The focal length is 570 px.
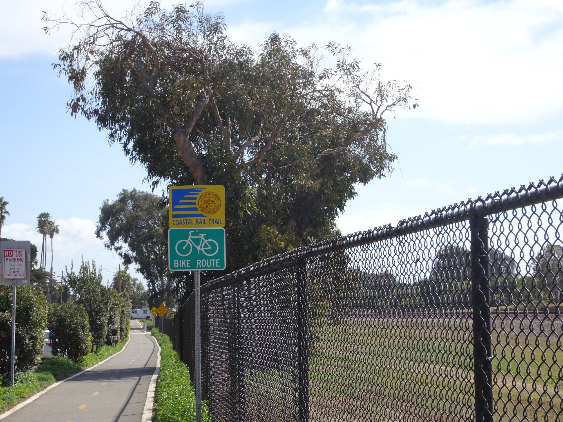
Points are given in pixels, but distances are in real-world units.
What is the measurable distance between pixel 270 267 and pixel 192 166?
53.0ft

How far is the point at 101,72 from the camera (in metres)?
19.9

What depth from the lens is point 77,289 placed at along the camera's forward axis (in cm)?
2886

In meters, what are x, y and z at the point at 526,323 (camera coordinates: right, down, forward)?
(0.90, 0.41, 2.09)

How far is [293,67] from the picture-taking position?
21734 millimetres

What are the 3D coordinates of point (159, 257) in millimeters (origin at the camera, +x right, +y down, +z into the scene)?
(-12097, 4608, 56344)

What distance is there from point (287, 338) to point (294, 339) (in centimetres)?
24

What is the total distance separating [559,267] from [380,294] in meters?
1.14

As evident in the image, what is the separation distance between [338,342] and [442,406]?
108cm

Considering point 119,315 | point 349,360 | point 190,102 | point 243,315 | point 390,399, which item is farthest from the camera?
point 119,315

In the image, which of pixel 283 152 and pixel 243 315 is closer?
pixel 243 315

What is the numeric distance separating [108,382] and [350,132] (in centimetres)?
1342

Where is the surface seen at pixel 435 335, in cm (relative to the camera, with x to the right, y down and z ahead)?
(60, 49, 224)

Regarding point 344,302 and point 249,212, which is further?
point 249,212

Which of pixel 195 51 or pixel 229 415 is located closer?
pixel 229 415

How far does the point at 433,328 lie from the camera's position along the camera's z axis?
225 centimetres

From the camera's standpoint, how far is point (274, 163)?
76.1 feet

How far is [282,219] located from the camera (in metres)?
23.7

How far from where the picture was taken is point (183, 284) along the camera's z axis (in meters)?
22.1

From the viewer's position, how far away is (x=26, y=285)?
14359 mm

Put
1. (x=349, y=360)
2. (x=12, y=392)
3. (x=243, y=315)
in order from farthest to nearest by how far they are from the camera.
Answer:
1. (x=12, y=392)
2. (x=243, y=315)
3. (x=349, y=360)

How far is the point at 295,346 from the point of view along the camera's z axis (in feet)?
13.0

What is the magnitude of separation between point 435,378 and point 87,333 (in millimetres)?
22024
